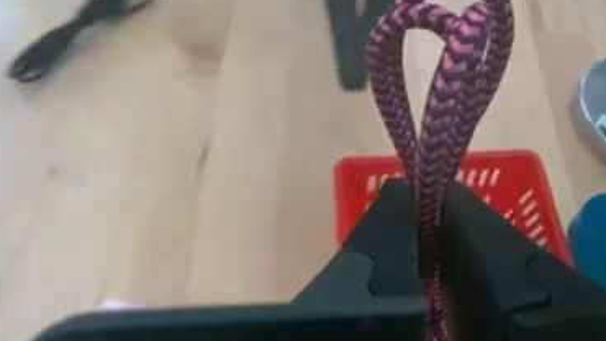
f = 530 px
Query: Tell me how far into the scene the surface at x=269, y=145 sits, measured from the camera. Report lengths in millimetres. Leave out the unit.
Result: 353
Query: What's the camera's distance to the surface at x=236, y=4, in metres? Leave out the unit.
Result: 0.417
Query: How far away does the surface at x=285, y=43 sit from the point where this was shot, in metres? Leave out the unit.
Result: 0.396
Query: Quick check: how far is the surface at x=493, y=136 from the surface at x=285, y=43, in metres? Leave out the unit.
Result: 0.167
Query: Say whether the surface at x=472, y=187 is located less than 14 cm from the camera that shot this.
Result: no
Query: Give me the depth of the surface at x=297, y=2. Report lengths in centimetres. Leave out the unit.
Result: 41.6
